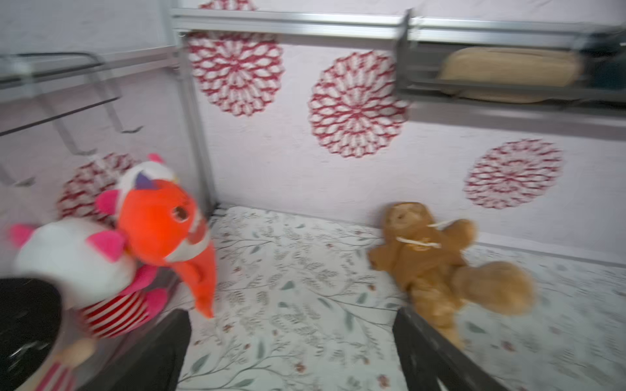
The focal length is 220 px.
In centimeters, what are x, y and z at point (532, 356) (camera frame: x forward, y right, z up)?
(35.5, 38.3, -24.8)

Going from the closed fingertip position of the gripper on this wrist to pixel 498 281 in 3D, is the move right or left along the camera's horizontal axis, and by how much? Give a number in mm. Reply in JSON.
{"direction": "right", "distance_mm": 269}

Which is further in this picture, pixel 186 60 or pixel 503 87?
pixel 186 60

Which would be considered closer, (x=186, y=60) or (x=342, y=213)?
(x=186, y=60)

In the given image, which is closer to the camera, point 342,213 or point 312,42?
point 312,42

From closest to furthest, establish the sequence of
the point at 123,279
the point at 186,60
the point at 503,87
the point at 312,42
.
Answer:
1. the point at 123,279
2. the point at 503,87
3. the point at 312,42
4. the point at 186,60

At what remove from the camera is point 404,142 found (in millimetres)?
481

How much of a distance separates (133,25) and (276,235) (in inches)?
17.92

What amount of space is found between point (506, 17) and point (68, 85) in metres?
0.612

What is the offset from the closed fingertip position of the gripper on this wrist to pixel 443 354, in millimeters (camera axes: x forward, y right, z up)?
(-30, 43, 6)

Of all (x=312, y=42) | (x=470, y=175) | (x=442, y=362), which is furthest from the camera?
(x=470, y=175)

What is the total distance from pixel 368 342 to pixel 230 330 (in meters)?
0.235

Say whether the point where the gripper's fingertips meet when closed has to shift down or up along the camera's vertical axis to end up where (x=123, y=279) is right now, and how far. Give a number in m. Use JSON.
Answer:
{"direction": "down", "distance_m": 0.046}

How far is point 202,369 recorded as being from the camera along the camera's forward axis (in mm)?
334

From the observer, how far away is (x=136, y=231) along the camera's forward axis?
10.17 inches

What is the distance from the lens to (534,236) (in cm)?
55.9

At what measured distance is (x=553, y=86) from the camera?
0.950 feet

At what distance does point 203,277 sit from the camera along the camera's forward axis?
13.76 inches

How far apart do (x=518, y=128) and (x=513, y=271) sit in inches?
12.08

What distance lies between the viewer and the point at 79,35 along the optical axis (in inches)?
11.56

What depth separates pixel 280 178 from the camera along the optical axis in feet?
1.902

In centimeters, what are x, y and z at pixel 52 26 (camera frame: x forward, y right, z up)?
(26.7, -30.0, 19.4)

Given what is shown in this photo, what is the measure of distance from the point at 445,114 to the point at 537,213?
13.88 inches

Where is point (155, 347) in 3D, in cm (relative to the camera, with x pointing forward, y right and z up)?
(7.6, -4.9, -5.0)

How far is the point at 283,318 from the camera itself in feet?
1.288

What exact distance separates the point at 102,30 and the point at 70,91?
108 mm

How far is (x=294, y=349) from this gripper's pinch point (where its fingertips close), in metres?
0.322
